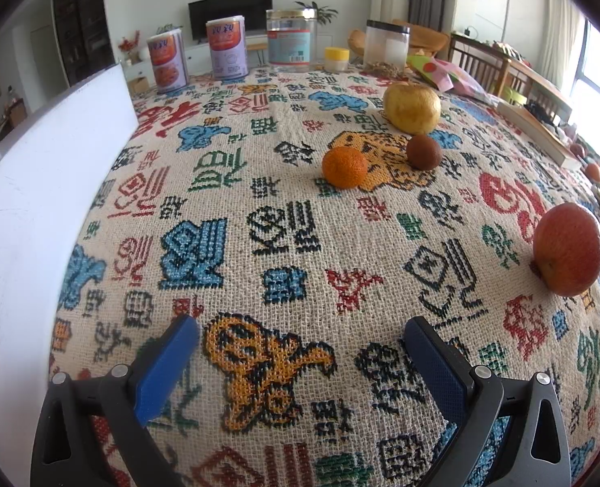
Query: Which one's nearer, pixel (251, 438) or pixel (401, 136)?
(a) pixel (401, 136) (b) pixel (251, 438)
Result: b
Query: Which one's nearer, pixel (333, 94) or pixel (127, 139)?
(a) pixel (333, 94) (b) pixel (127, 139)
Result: b
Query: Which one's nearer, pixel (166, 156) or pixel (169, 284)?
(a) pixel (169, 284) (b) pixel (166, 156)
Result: a
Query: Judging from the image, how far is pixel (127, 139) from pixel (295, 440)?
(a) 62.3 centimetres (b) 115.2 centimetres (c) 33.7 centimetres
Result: c
